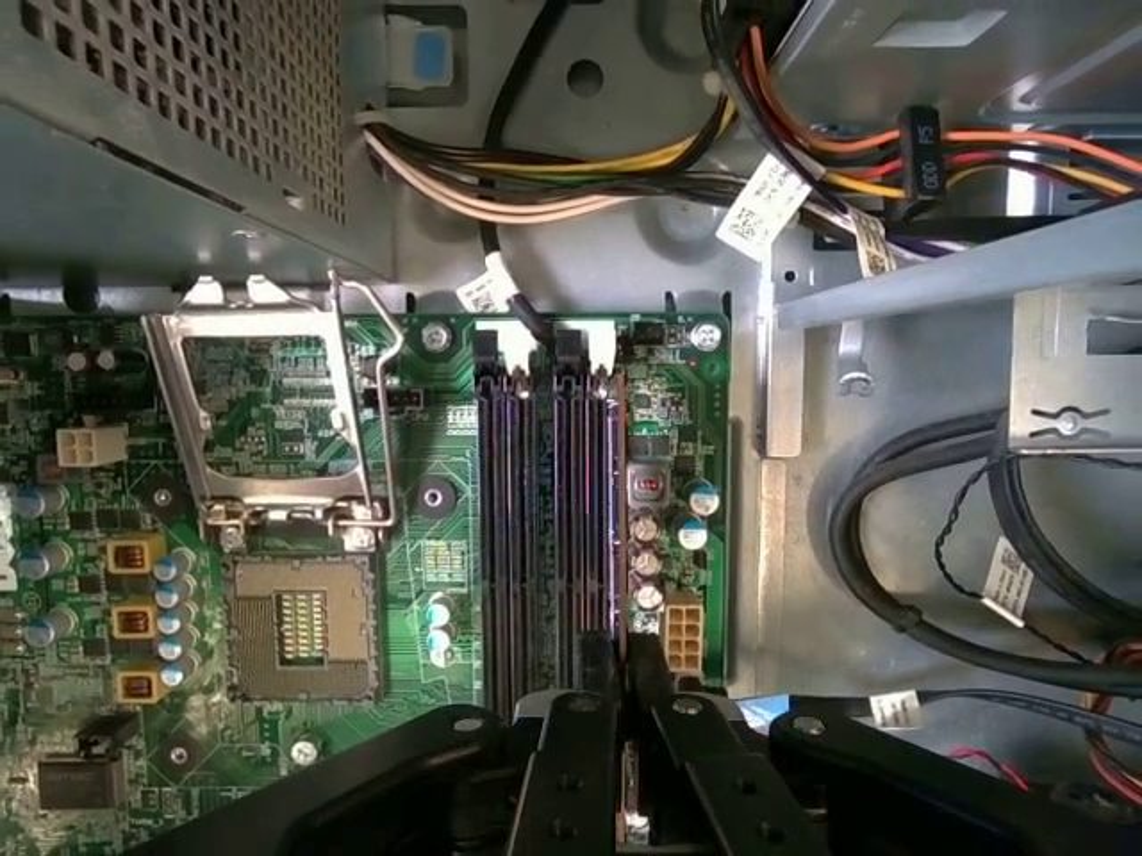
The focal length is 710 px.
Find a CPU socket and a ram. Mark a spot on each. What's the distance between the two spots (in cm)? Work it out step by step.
CPU socket: at (293, 626), depth ≈ 19.5 cm
Ram: at (621, 534), depth ≈ 18.5 cm
Offset across the image ≈ 9.4 cm
Depth offset = 19.5 - 18.5 = 1.0 cm
Distance = sqrt(offset across the image^2 + depth offset^2) = sqrt(9.4^2 + 1.0^2) = 9.5 cm
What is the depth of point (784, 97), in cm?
15.6
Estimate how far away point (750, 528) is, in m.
0.204
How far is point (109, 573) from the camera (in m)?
0.193
